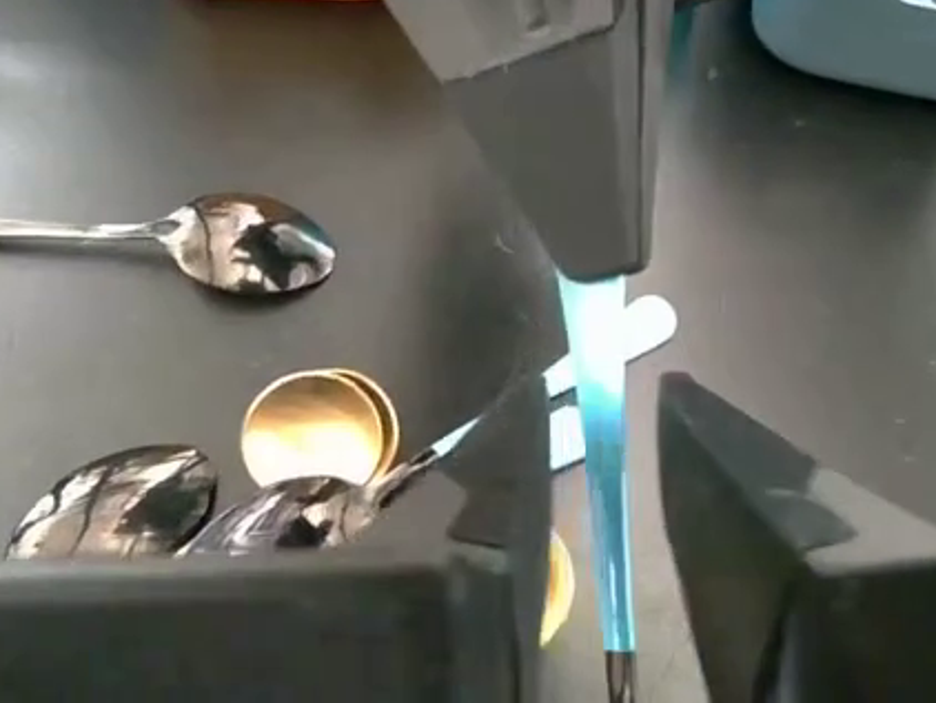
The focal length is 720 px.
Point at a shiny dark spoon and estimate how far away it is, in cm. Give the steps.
Location: (129, 504)
Edge pixels: (36, 502), (214, 502)
Size in the image = 214 - 36 = 178 px
Real size ≈ 4.8 cm
Distance from the camera = focal length · real size / size in the image = 720 · 4.8 / 178 = 19.4 cm
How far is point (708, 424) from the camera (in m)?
0.087
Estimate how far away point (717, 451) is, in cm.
8.0
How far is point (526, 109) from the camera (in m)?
0.110
